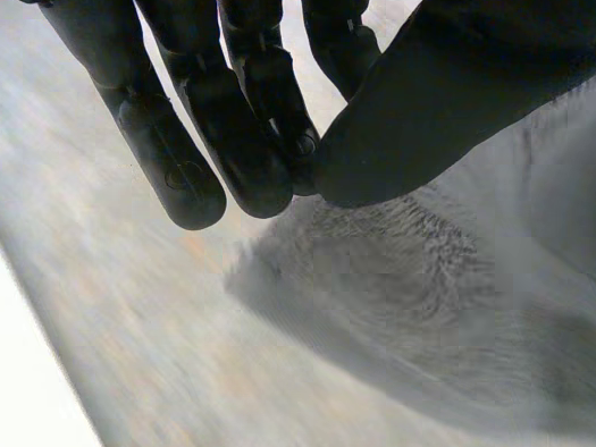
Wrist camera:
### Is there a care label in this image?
no

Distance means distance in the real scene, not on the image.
### Work out how far the spot at pixel <446, 407> is from the spot at pixel <86, 427>. Tell me briefly.
About 435 millimetres apart.

### Where in the image do you see the towel, and how far from the camera (in mm)? Don't guess: give 'skip' if it isn't shown.
<404, 276>, 521 millimetres

